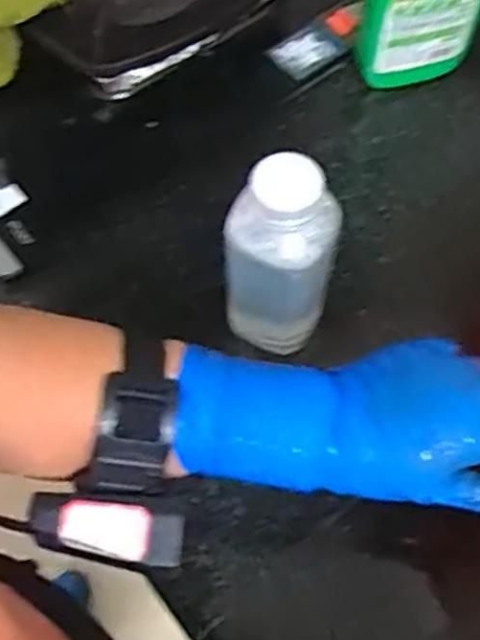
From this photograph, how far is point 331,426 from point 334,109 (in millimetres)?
367

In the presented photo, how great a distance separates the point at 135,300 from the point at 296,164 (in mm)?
213

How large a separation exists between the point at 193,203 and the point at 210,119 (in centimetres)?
8.4

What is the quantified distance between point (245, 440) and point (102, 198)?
327mm

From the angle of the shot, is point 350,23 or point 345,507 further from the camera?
point 350,23

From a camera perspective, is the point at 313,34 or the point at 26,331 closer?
the point at 26,331

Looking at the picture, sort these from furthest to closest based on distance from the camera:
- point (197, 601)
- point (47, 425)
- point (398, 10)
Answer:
point (398, 10) → point (197, 601) → point (47, 425)

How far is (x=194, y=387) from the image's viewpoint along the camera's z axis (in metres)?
0.37

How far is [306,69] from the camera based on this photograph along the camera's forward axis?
66.1 cm

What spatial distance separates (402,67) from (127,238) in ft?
0.92

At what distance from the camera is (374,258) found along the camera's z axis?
60.5 centimetres

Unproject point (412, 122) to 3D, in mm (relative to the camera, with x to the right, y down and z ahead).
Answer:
(152, -174, 655)

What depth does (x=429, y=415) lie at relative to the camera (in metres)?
0.39

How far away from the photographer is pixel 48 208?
615 millimetres

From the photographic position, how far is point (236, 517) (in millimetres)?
526

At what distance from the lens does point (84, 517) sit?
35.3cm

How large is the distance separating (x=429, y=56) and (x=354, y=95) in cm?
7.3

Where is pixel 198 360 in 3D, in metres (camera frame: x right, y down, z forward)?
(-0.020, 0.019, 0.376)

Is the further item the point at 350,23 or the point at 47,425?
the point at 350,23

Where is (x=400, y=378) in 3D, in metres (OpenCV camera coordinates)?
(0.082, 0.030, 0.390)

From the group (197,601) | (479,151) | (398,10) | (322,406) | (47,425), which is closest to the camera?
(47,425)

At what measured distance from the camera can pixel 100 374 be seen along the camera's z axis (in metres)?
0.36

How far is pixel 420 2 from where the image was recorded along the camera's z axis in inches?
22.65
